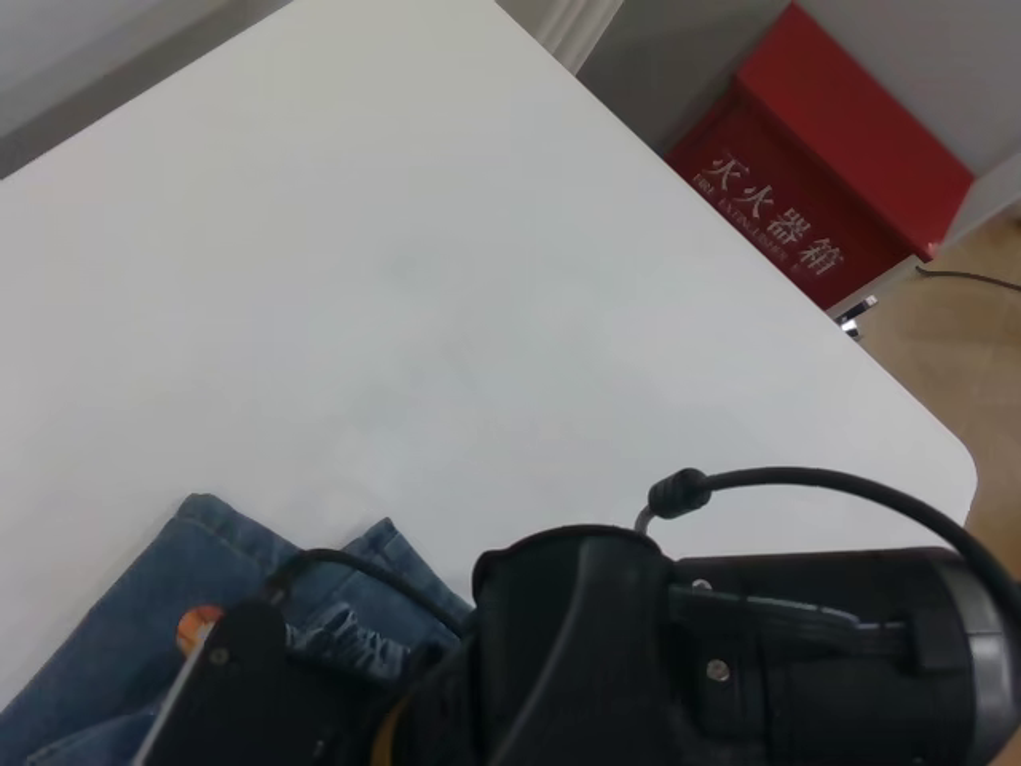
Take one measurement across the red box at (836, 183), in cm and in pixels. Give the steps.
Actual span ≈ 33.7 cm
Edge pixels: (732, 83), (911, 254)
Span in the image = sqrt((911 - 732)^2 + (254 - 83)^2) = 248 px
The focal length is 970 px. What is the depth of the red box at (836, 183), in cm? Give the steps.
Depth = focal length * actual span / span in the image = 970 * 33.7 / 248 = 131.8 cm
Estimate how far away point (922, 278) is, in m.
2.21
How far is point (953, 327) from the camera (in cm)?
217.9
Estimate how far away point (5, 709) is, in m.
0.41
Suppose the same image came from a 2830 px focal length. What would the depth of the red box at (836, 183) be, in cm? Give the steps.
Depth = focal length * actual span / span in the image = 2830 * 33.7 / 248 = 384.6 cm
